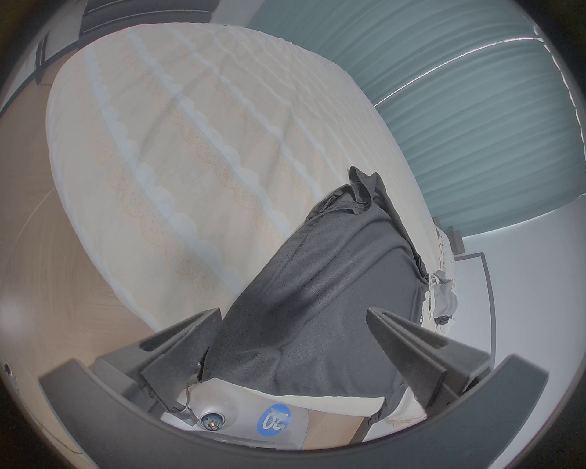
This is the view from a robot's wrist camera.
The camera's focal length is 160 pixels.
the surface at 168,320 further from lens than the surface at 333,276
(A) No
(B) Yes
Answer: A
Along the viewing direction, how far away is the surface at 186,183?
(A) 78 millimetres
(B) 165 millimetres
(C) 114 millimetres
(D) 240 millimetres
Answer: C
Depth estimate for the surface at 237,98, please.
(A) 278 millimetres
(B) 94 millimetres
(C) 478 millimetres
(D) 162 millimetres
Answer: D
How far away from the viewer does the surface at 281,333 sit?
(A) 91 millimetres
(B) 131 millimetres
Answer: B
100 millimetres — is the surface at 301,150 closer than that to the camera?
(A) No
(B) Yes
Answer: A
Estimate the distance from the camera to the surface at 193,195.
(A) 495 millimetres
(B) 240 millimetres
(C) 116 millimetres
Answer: C
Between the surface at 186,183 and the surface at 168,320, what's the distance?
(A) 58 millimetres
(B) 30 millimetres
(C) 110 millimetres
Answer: C
